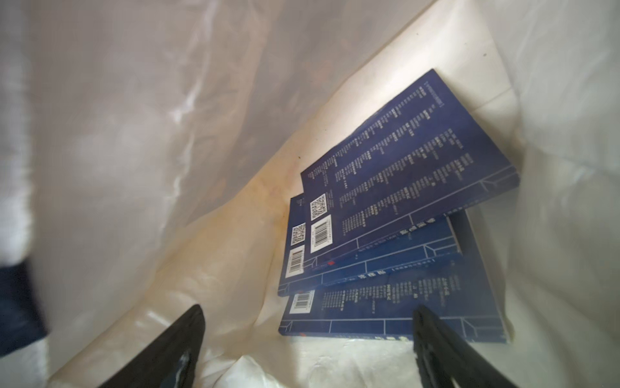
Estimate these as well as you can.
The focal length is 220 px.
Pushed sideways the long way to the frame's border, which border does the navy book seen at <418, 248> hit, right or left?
Left
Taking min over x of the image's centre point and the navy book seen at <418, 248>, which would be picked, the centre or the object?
The centre
